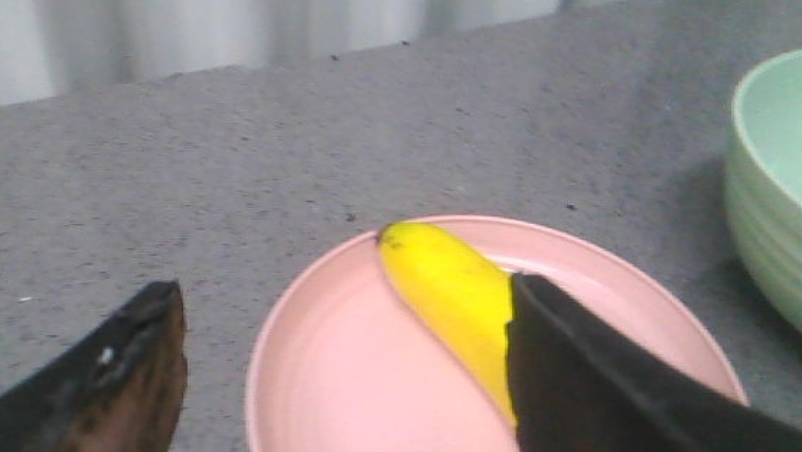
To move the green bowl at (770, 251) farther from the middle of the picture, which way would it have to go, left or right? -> Right
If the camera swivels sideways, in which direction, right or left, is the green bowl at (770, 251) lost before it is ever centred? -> Left
